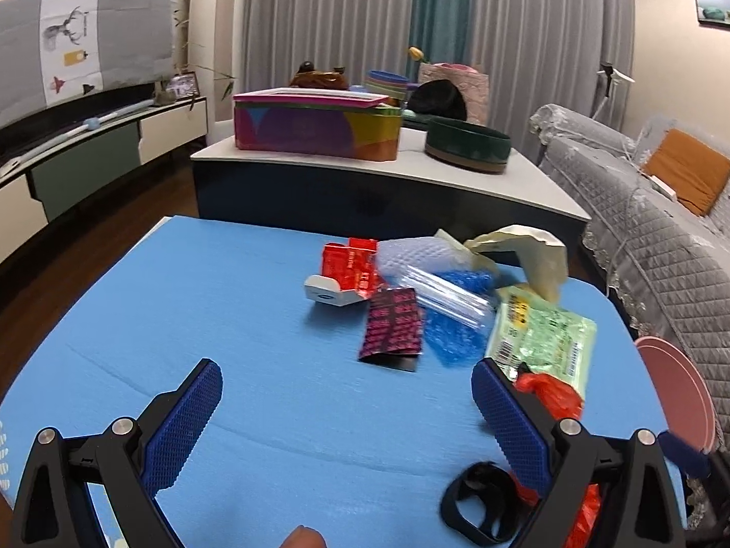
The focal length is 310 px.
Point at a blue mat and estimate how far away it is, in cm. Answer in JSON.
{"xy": [194, 307], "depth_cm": 30.0}
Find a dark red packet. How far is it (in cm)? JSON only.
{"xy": [392, 330], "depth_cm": 27.9}
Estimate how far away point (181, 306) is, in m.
0.30
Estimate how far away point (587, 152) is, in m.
1.06
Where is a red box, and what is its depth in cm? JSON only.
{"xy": [353, 266], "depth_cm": 33.8}
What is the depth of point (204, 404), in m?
0.09
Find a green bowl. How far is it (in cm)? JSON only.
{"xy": [468, 143], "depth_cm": 40.2}
